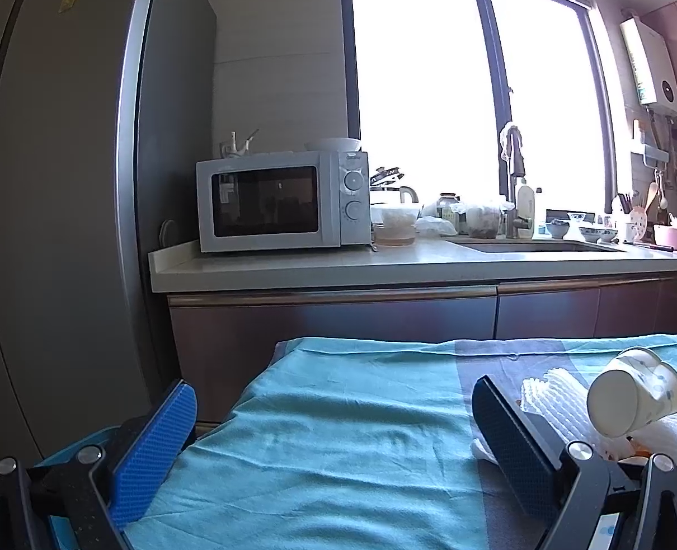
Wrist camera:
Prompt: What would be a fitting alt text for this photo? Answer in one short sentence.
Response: A robot gripper faces a blue cloth in a kitchen with a microwave on the counter.

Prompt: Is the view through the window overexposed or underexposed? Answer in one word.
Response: Overexposed

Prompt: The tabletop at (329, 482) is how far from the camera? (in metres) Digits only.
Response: 0.227

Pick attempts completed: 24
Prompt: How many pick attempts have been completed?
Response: 24 pick attempts

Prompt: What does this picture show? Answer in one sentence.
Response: It shows a kitchen seen from a gripper's camera, with two dark jaws over a blue cloth, a paper cup and white wrapping at the right, and a counter with a microwave and sink under a bright window.

